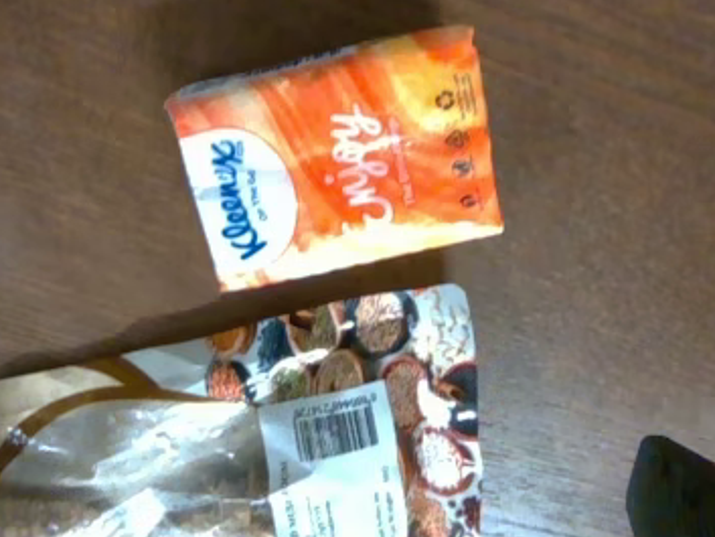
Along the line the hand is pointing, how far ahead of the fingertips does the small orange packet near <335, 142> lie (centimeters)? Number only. 8.2
